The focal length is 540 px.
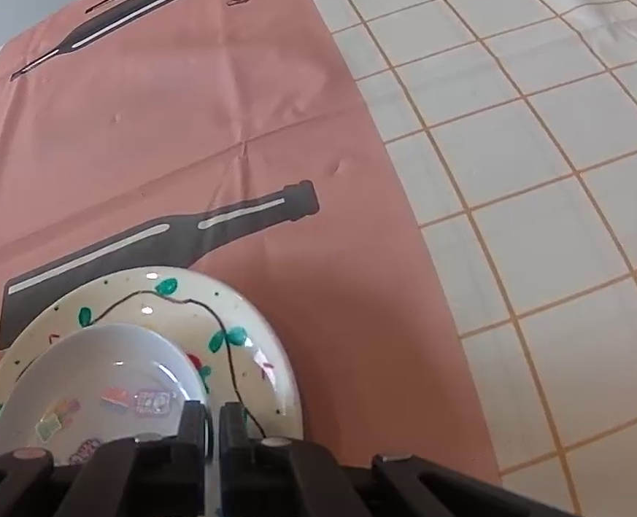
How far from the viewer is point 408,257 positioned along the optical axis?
199mm

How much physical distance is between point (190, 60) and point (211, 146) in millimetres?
88

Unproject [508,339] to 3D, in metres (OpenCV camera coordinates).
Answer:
(0.063, 0.026, 0.172)

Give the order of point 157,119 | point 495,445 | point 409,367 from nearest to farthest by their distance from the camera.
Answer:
point 495,445 → point 409,367 → point 157,119

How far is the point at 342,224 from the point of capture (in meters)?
0.216

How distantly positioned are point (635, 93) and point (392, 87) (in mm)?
116

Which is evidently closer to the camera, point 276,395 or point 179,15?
point 276,395

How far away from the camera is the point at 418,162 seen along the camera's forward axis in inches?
8.72

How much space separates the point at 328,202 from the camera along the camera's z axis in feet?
0.733

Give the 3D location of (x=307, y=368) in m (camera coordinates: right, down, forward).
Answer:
(-0.003, 0.038, 0.187)

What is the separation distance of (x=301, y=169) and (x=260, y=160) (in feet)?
0.074

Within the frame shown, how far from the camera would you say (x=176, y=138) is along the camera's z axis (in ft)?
0.907

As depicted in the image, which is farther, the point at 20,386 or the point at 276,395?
the point at 20,386

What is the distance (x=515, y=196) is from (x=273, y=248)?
0.321 feet

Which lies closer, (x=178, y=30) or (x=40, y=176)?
(x=40, y=176)

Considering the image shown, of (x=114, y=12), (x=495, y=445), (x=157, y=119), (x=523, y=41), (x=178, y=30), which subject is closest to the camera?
(x=495, y=445)

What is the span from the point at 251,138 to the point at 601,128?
161 millimetres

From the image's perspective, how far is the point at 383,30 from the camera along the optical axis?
0.276 m

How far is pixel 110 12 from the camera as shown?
0.397 metres

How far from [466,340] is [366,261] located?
4.9 centimetres

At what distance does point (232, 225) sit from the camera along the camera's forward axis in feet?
0.759

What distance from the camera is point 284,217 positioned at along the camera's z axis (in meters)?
0.226

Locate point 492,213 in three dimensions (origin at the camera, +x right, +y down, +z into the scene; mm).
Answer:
(66, -17, 199)
